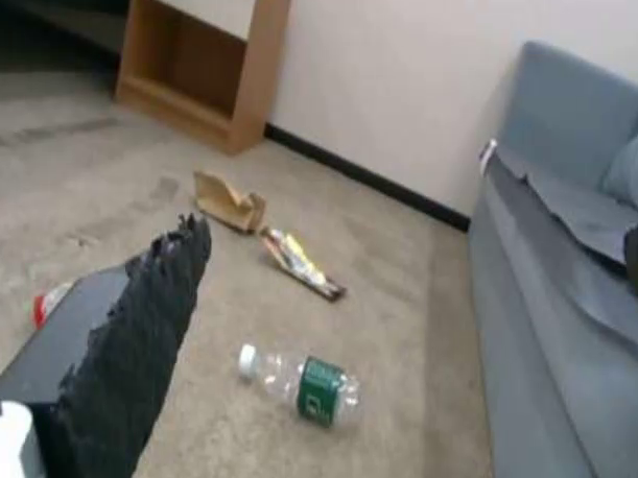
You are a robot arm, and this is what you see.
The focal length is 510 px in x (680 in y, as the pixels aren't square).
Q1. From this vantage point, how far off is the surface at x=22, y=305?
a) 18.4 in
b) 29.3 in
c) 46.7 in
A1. b

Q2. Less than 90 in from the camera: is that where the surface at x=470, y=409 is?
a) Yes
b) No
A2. a

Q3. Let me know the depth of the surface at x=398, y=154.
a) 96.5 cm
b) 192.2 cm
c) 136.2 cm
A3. b

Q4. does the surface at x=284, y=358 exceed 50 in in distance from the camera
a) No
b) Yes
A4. a

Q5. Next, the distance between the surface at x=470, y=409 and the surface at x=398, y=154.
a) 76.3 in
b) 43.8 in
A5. b

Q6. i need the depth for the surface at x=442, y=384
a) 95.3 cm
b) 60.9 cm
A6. a

